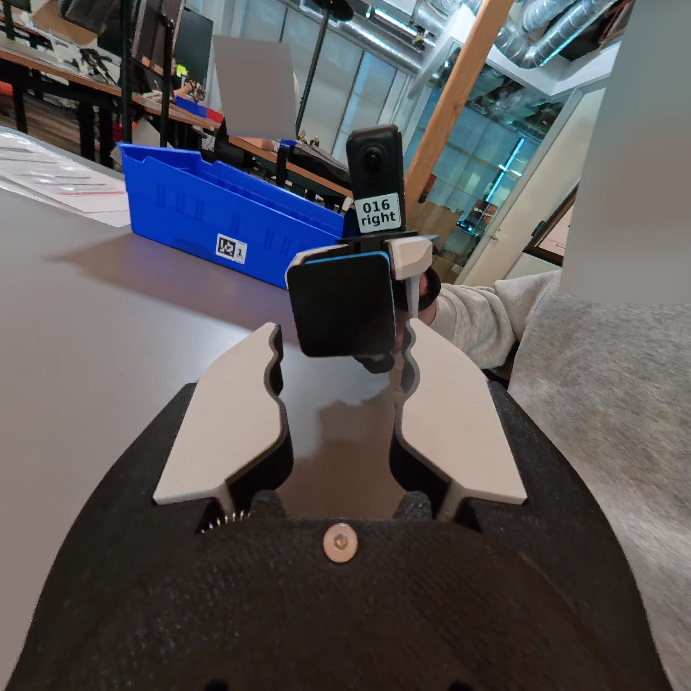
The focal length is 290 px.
Checking the blue bin @ column 224, row 209 against the spot at column 75, row 335, the one with less depth is the spot at column 75, row 335.
Between the spot at column 40, row 559 and the spot at column 165, row 41, the one that comes first in depth is the spot at column 40, row 559.
Of the pair the spot at column 92, row 383 and the spot at column 27, row 288, the one farther out is the spot at column 27, row 288.
Between the spot at column 258, row 219 and the spot at column 95, row 426, the object deeper in the scene is the spot at column 258, row 219.
In the real scene, the spot at column 40, row 559 and the blue bin @ column 224, row 209 are separated by 35.9 centimeters, point to point.
